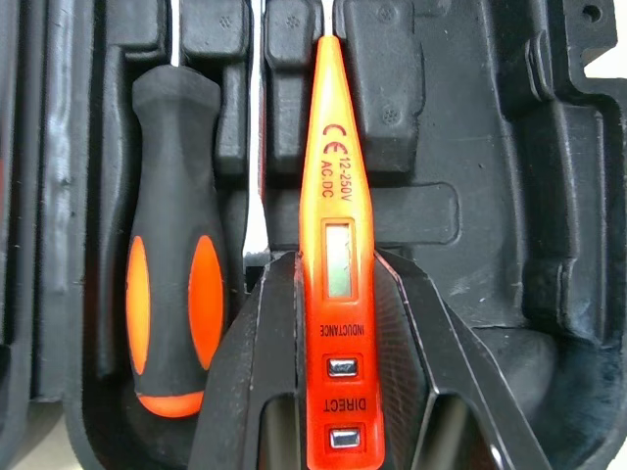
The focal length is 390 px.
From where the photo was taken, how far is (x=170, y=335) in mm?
88

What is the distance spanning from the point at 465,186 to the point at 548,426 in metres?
0.07

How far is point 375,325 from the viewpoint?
0.287 ft

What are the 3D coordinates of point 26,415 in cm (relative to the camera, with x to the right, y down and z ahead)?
(-7.1, 4.5, 9.5)

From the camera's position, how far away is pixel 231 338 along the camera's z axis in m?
0.07

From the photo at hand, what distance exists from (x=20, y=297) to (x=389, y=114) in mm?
103

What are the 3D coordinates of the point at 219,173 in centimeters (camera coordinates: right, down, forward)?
(-2.5, -1.6, 10.4)

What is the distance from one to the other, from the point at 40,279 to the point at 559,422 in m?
0.14

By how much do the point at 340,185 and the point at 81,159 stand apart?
2.49 inches

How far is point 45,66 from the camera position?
0.317 feet

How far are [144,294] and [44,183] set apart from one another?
39 mm

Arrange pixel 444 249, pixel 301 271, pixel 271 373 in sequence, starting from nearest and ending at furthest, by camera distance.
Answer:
pixel 271 373 < pixel 301 271 < pixel 444 249

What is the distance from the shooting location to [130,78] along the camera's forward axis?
0.10m

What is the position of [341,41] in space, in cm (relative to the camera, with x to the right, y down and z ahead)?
(0.7, -5.1, 10.4)

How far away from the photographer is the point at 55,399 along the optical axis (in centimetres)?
9.4

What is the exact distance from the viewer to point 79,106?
96mm

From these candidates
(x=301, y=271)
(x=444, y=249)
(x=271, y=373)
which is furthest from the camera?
(x=444, y=249)

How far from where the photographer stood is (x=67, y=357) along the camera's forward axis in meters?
0.09

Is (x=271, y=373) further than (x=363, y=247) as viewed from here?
No

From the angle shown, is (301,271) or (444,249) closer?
(301,271)

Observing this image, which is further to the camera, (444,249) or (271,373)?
(444,249)

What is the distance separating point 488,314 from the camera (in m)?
0.12

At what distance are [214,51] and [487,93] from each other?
3.28 inches
